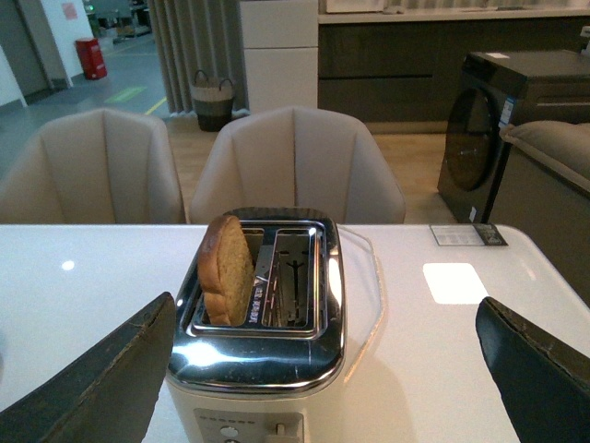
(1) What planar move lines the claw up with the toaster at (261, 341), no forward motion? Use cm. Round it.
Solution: 3 centimetres left, then 15 centimetres down
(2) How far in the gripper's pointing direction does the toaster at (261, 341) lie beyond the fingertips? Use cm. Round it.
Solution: roughly 12 centimetres
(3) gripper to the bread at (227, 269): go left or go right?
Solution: left
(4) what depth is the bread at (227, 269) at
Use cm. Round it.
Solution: roughly 33 centimetres
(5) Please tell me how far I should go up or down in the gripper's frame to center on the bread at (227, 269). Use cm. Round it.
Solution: 13 centimetres down
